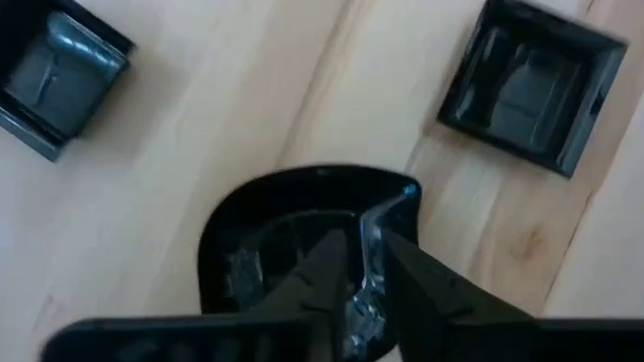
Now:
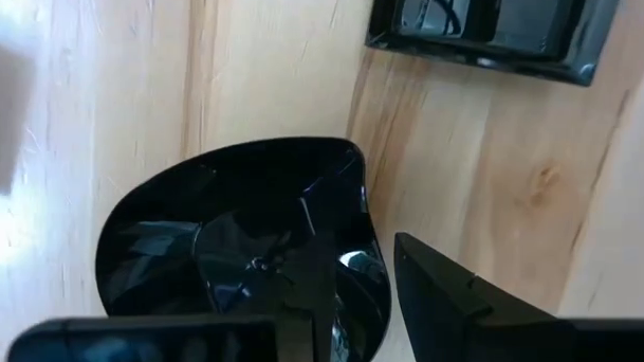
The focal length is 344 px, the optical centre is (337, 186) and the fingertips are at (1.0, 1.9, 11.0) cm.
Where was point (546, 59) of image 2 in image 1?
[545, 156]
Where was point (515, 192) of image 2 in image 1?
[511, 246]
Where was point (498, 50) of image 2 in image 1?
[515, 144]
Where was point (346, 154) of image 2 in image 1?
[404, 189]
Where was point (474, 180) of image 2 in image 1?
[484, 231]
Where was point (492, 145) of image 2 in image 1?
[499, 208]
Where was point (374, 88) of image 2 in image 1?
[427, 151]
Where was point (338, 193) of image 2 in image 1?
[394, 214]
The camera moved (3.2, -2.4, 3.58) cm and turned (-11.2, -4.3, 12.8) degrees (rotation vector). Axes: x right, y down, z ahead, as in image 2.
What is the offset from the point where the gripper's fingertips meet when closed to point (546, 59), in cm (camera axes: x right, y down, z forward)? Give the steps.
In image 1: (545, 156)
Lens distortion: small
Corrected for the turn = (545, 156) rotated by (11.2, 4.3, -12.8) degrees = (573, 29)
Parallax in y = 29 - 59 = -30 px
Pixels from centre = 29 - 186 = -157 px
Depth = (focal length * move down - pixels from centre * move ahead) / parallax = (344 * (-2.4) - (-157) * 3.58) / (-30) = (-825.6 - (-562.06)) / (-30) = -263.54 / (-30) = 8.8 cm
Right of the camera = (x - centre x) * depth / focal length = (546 - 337) * 8.8 / 344 = 5.3 cm
Down from the camera = (y - centre y) * depth / focal length = (59 - 186) * 8.8 / 344 = -3.2 cm
From the fingertips = (right, down, depth) - fingertips = (5.3, -3.2, 8.8) - (1.0, 1.9, 11.0) = (4.3, -5.1, -2.2) cm
Between the fingers? no
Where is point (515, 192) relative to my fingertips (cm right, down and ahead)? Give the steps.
In image 1: (511, 246)
Lens distortion: small
Corrected for the turn = (511, 246) rotated by (11.2, 4.3, -12.8) degrees = (546, 135)
Parallax in y = 135 - 192 = -57 px
Pixels from centre = 135 - 186 = -51 px
Depth = (focal length * move down - pixels from centre * move ahead) / parallax = (344 * (-2.4) - (-51) * 3.58) / (-57) = (-825.6 - (-182.58)) / (-57) = -643.02 / (-57) = 11.3 cm
Right of the camera = (x - centre x) * depth / focal length = (515 - 337) * 11.3 / 344 = 5.8 cm
Down from the camera = (y - centre y) * depth / focal length = (192 - 186) * 11.3 / 344 = 0.2 cm
From the fingertips = (right, down, depth) - fingertips = (5.8, 0.2, 11.3) - (1.0, 1.9, 11.0) = (4.8, -1.7, 0.3) cm
Between the fingers? maybe
